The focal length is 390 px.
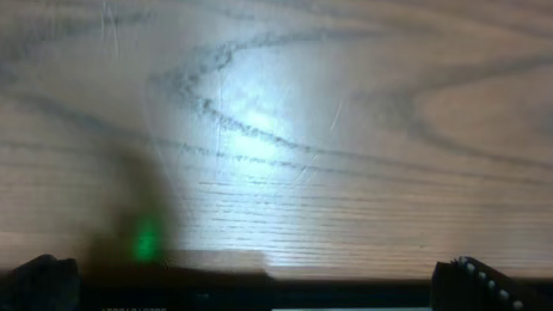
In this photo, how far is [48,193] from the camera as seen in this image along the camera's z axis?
0.218m

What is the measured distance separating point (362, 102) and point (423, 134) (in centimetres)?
4.5

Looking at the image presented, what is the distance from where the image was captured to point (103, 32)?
162 mm

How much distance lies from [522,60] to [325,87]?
0.099 meters

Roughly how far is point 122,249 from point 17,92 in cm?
12.5

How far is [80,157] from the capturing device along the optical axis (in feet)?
0.670

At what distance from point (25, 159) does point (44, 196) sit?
0.028m

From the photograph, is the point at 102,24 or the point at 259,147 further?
the point at 259,147

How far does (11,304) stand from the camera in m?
0.073

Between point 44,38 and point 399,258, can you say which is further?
point 399,258

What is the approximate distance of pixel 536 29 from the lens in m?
0.185

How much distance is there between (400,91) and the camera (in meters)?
0.199

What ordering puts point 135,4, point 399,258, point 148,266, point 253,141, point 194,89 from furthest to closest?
point 399,258 → point 148,266 → point 253,141 → point 194,89 → point 135,4

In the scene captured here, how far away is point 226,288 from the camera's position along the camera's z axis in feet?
0.962

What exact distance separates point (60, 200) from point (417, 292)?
271mm

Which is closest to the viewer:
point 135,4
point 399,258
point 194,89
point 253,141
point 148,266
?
point 135,4

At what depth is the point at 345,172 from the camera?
0.233m

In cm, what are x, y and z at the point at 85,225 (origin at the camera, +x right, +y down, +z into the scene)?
(-12.0, 4.4, 23.9)

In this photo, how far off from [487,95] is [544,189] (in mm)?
100

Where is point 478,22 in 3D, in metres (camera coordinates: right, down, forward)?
(0.092, -0.061, 0.179)

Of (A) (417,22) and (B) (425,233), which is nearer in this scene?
(A) (417,22)

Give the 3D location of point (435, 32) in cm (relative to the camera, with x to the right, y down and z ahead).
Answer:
(7.3, -5.7, 18.1)

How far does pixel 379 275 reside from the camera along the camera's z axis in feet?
1.012
